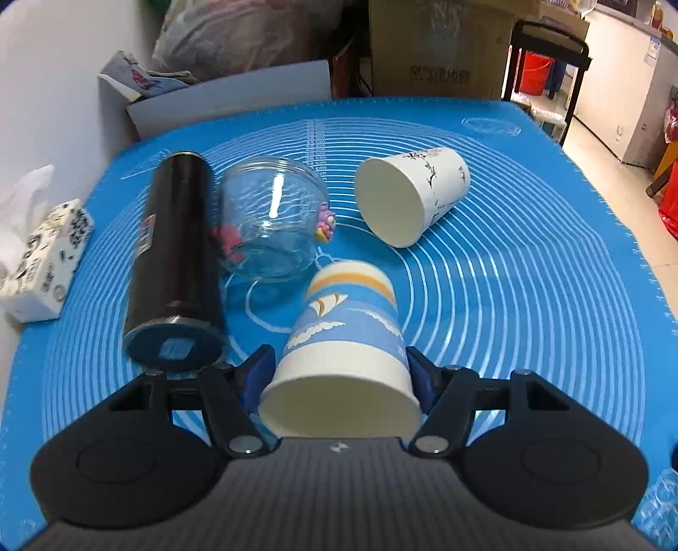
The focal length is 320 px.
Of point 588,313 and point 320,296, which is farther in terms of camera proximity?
point 588,313

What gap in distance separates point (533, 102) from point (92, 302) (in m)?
2.268

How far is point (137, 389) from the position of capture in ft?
0.256

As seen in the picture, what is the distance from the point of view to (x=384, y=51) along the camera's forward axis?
0.422 meters

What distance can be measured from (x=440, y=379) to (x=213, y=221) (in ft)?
0.645

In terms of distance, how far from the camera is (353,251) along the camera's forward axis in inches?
9.62

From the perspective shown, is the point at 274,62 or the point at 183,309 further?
the point at 274,62

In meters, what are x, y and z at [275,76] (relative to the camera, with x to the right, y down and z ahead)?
(-0.097, -0.293, 0.392)

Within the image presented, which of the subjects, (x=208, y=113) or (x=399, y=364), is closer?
(x=399, y=364)

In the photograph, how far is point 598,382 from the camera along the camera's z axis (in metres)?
0.159

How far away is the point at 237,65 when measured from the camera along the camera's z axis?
0.396m

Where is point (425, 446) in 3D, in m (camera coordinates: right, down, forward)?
(0.018, 0.036, 0.059)

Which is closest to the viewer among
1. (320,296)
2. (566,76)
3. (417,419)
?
(417,419)

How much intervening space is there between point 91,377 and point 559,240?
0.419 metres

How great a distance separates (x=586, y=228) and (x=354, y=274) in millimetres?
259

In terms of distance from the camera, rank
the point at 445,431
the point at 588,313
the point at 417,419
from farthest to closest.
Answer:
the point at 588,313, the point at 417,419, the point at 445,431

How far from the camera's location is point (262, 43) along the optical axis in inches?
14.99

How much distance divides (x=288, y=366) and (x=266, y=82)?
0.441 m

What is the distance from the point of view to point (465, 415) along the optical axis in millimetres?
70

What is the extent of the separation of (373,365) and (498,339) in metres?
0.131

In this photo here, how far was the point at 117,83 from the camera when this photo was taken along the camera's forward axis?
1.268 feet

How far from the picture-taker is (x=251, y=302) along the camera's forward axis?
0.731 feet

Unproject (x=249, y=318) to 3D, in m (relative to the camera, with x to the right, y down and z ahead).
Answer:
(-0.065, 0.029, 0.215)
